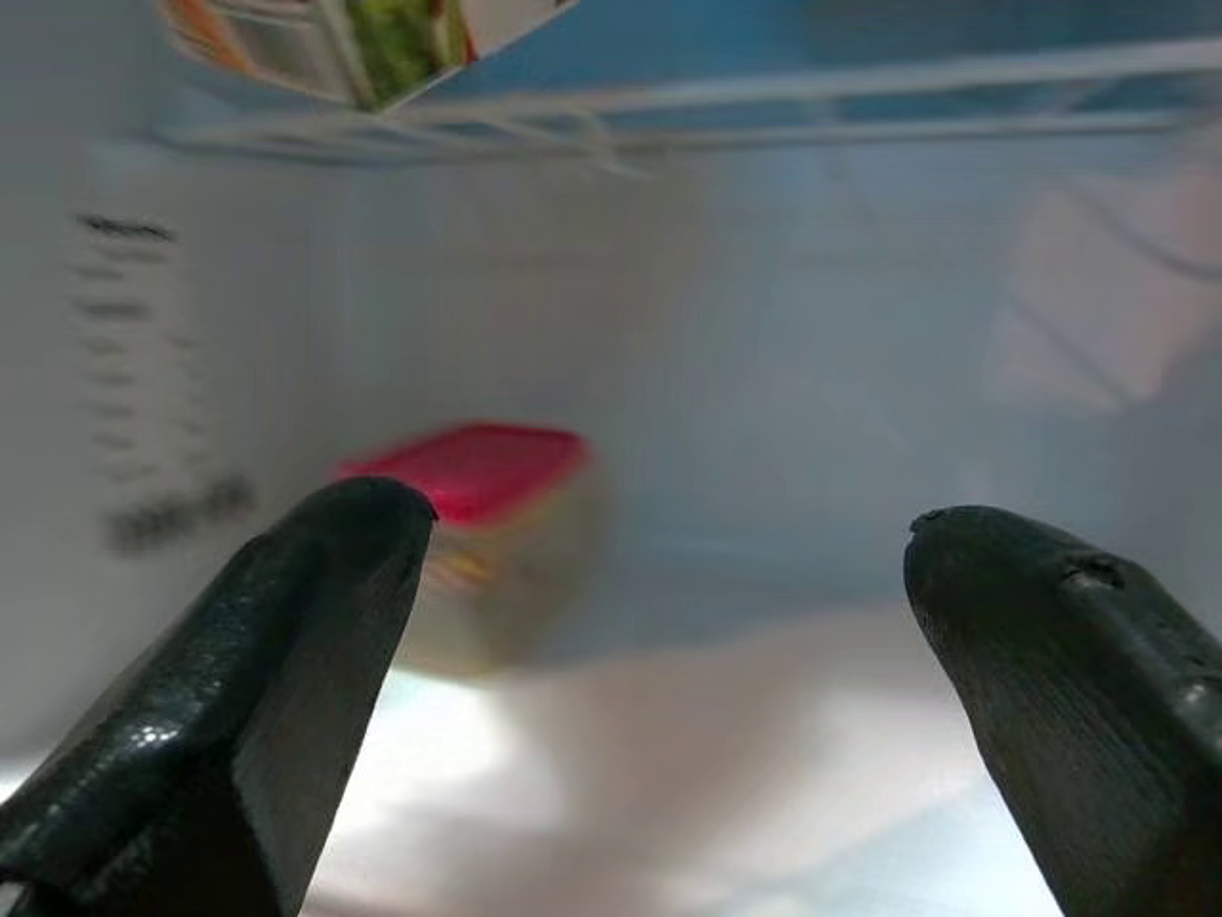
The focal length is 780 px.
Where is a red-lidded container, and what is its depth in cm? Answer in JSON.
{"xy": [510, 491], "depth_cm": 24.3}
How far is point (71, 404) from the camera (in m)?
0.227
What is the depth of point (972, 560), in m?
0.084
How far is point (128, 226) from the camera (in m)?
0.241
